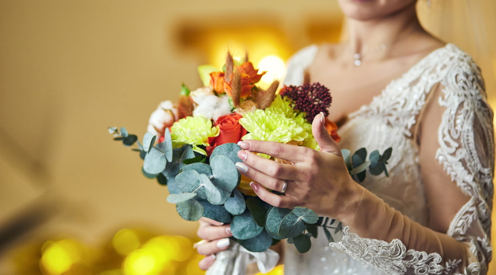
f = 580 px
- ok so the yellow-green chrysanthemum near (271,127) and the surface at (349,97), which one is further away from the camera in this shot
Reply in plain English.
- Of the yellow-green chrysanthemum near (271,127) and the surface at (349,97), the more distant from the viewpoint is the surface at (349,97).
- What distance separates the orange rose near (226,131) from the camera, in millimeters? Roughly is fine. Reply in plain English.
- Relative to the camera, the orange rose near (226,131) sits at a depth of 749mm.
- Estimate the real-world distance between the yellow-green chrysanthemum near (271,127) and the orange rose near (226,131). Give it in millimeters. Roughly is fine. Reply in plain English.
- In the real scene, the yellow-green chrysanthemum near (271,127) and the orange rose near (226,131) are separated by 60mm, point to point.
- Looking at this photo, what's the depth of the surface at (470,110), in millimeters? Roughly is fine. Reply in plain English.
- The surface at (470,110) sits 879mm from the camera.
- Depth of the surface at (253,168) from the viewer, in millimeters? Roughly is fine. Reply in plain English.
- From the viewpoint of this photo, the surface at (253,168) is 690mm away.
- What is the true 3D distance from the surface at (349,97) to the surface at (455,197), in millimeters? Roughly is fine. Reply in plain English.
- Straight-line distance, the surface at (349,97) to the surface at (455,197): 255mm.
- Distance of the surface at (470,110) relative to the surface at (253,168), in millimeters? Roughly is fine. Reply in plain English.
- As the crow flies, the surface at (253,168) to the surface at (470,110) is 387mm.
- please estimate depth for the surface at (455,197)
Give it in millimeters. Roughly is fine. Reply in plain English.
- The z-distance from the camera to the surface at (455,197) is 894mm.
